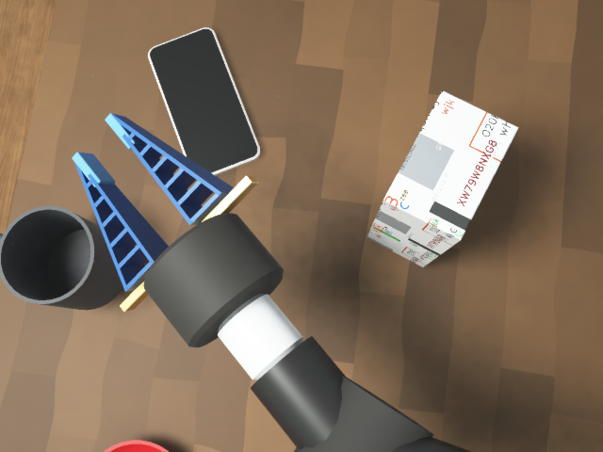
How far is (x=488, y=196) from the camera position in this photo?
60.1 centimetres

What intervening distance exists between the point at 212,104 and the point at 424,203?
0.880 feet

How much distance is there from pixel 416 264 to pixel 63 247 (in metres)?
0.333

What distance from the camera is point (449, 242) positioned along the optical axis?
45.3cm

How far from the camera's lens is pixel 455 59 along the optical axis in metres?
0.626

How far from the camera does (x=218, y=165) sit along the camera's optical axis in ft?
1.985

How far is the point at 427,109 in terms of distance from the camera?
61.8 cm

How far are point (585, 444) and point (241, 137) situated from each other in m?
0.413

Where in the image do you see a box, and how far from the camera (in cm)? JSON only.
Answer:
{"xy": [441, 180], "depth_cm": 43.9}

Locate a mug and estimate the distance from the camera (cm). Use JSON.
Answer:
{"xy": [56, 260], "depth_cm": 59.7}

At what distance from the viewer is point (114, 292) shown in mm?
580

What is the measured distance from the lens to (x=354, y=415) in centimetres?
35.6

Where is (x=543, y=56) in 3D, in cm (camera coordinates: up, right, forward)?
(16.5, 23.4, 62.4)

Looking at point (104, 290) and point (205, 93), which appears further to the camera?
point (205, 93)

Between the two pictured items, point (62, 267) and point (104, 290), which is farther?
point (62, 267)

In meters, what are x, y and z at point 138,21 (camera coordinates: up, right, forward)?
(0.208, -0.165, 0.643)

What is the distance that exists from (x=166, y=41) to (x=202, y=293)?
0.355m

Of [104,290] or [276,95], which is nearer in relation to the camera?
[104,290]

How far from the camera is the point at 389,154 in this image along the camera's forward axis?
0.611 meters

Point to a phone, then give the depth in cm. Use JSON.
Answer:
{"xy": [203, 102], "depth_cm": 61.7}
